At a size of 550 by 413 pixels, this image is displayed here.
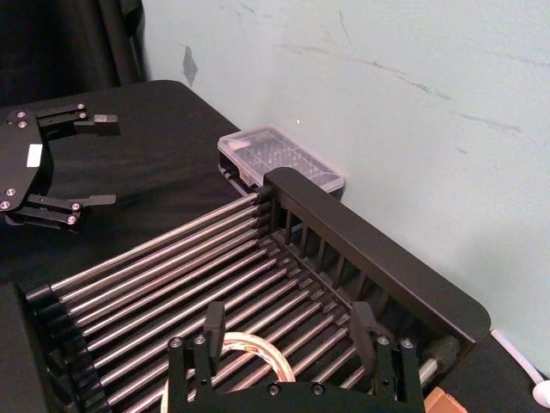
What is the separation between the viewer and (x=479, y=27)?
0.231 meters

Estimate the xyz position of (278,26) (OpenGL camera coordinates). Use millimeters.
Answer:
(2, 221, -401)

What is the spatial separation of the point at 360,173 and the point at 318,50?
5.52 inches

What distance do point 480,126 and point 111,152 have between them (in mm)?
479

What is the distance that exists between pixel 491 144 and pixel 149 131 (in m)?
0.492

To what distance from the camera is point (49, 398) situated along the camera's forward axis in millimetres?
177

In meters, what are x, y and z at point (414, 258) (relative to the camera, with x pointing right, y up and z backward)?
(0.104, -0.036, -0.256)

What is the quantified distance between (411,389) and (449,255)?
0.213 m

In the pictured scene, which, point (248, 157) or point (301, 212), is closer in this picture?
point (301, 212)

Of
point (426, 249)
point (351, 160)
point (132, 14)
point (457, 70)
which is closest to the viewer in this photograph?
point (457, 70)

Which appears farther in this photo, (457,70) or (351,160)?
(351,160)

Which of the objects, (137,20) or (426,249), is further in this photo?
(137,20)

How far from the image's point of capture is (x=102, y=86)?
86.7cm

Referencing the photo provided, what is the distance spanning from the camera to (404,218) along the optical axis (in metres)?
0.348

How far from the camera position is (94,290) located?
258 mm

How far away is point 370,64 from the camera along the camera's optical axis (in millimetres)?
313

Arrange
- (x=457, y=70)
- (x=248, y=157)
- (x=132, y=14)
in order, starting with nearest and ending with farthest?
(x=457, y=70) < (x=248, y=157) < (x=132, y=14)

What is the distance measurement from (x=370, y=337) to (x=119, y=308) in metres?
0.221

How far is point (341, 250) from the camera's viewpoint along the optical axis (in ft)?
0.904

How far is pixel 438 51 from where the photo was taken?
10.16 inches

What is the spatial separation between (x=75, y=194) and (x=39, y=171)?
0.668ft

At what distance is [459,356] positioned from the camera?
210 millimetres

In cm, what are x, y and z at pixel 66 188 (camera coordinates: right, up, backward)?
(-27.8, 3.1, -44.4)
